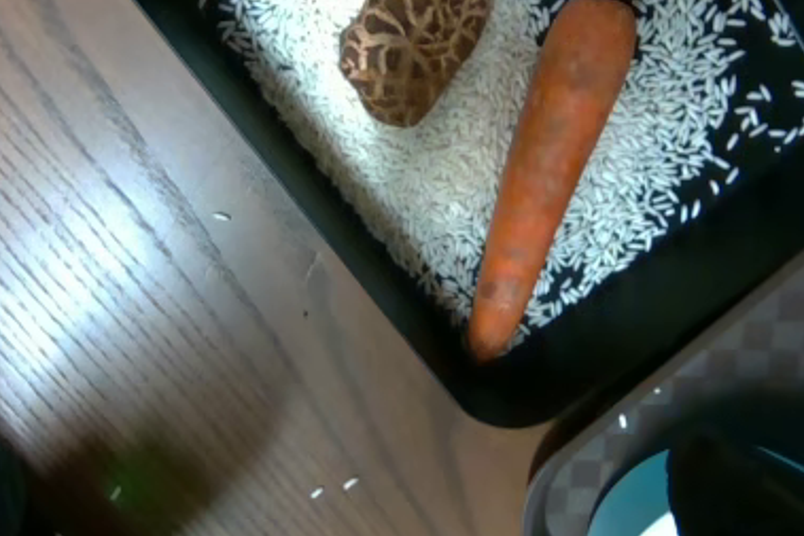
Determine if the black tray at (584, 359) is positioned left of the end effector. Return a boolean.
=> False
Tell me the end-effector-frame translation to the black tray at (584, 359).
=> Right 8.7 cm, down 8.2 cm, forward 13.3 cm
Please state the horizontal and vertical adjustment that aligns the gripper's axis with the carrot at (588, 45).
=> Right 7.6 cm, up 2.8 cm
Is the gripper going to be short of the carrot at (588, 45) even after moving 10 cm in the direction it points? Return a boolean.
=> True
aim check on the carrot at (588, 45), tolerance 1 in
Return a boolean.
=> False
